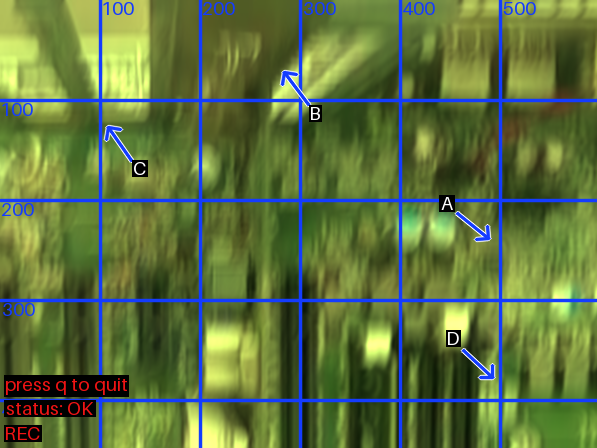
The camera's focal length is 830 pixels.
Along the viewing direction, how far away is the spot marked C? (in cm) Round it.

Around 23cm.

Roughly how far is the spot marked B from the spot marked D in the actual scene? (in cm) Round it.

It's about 12cm.

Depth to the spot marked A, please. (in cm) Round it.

Estimated at 25cm.

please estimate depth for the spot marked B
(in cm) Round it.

That's 17cm.

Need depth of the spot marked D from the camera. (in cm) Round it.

Looks like 25cm.

